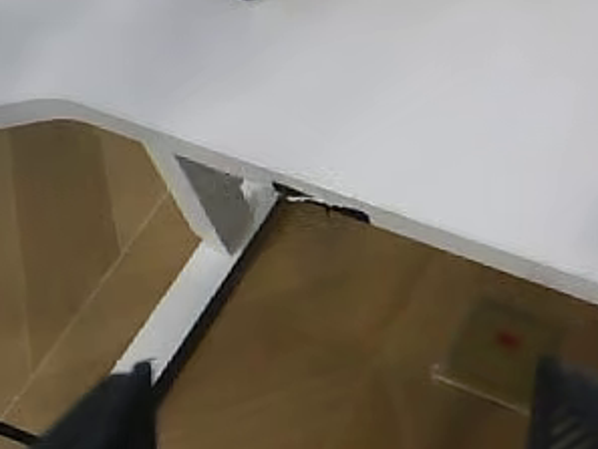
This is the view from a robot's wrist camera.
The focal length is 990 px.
### Could you estimate how much farther the point at 15,186 is from the camera than the point at 492,323 (meters)?
Approximately 0.34m.

### How far off is the wooden floor at 343,365 from whoever took this picture (meters)?
Approximately 1.28m.

### how far behind the point at 87,57, depth-wise, is the point at 256,385 (meters)?
Approximately 0.80m.

